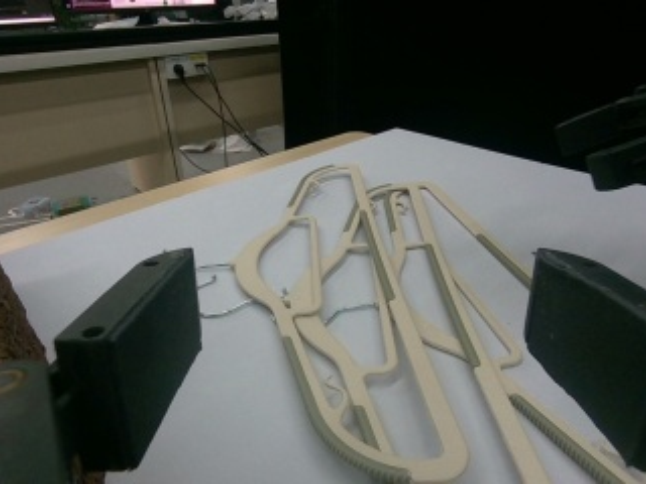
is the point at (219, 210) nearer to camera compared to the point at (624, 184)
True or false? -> false
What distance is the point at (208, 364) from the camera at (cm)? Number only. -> 28.2
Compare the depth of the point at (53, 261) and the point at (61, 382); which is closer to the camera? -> point at (61, 382)
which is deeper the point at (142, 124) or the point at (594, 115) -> point at (142, 124)
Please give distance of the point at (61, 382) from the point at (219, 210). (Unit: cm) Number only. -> 41.8
